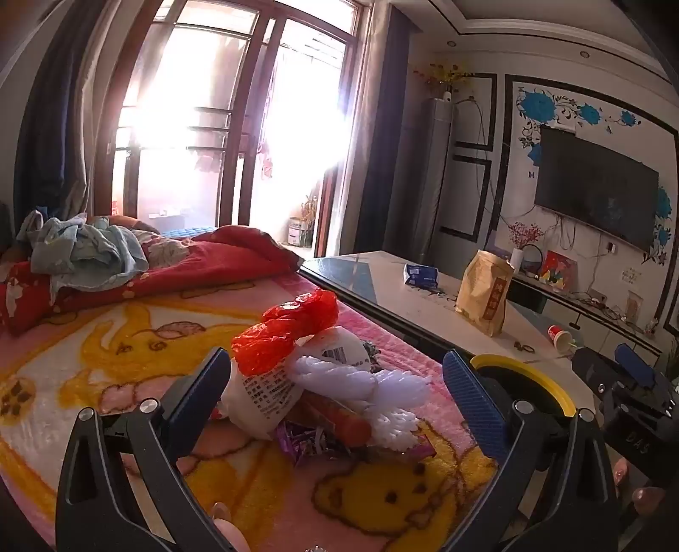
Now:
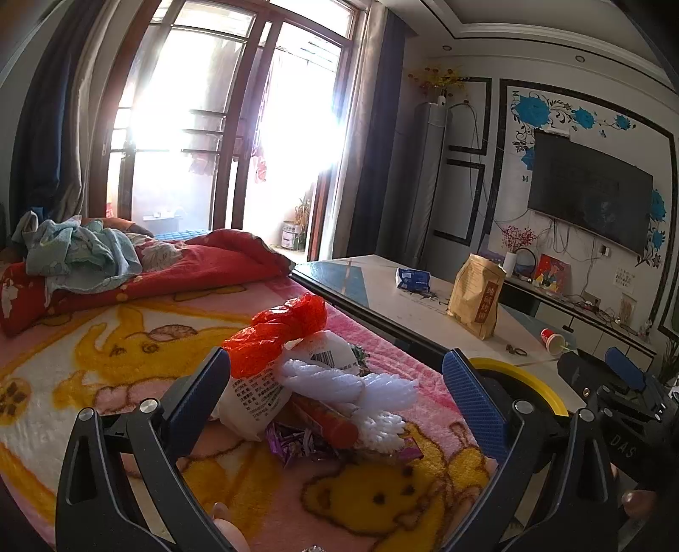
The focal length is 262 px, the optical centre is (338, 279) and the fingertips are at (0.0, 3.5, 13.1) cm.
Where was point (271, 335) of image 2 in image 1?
[282, 331]
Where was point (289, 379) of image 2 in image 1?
[301, 377]
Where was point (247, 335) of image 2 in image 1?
[258, 331]
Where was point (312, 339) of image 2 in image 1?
[323, 336]
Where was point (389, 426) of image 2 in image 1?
[402, 424]
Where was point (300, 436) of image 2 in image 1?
[312, 434]
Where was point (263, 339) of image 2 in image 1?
[275, 335]
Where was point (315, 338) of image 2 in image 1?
[327, 334]
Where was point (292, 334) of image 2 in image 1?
[304, 330]
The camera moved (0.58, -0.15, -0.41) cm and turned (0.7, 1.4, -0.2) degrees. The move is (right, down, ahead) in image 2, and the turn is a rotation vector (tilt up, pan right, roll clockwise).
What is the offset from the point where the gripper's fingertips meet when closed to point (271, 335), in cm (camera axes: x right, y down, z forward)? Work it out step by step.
Match in image 1: (282, 331)
Lens distortion: small
Without the rotation = (282, 331) rotated by (-0.7, -1.4, 0.2) degrees = (275, 334)
Shift in x = 275 - 271 = 4 px, too small to triangulate
Estimated depth ≈ 22.0 cm
Right of the camera ≈ -5.9 cm
Down from the camera ≈ 4.9 cm
From the fingertips = (right, down, depth) - fingertips = (-5.9, 4.9, 22.0) - (0.0, 3.5, 13.1) = (-5.9, 1.4, 8.9) cm
Is that point where the fingertips would close? no
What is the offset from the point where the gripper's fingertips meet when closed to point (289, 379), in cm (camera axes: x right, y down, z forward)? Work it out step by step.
Match in image 1: (301, 377)
Lens distortion: small
Without the rotation = (301, 377) rotated by (-0.7, -1.4, 0.2) degrees = (294, 381)
Shift in x = 294 - 289 = 5 px, too small to triangulate
Estimated depth ≈ 18.8 cm
Right of the camera ≈ -3.8 cm
Down from the camera ≈ 7.7 cm
From the fingertips = (right, down, depth) - fingertips = (-3.8, 7.7, 18.8) - (0.0, 3.5, 13.1) = (-3.8, 4.2, 5.7) cm
Is that point where the fingertips would close? no
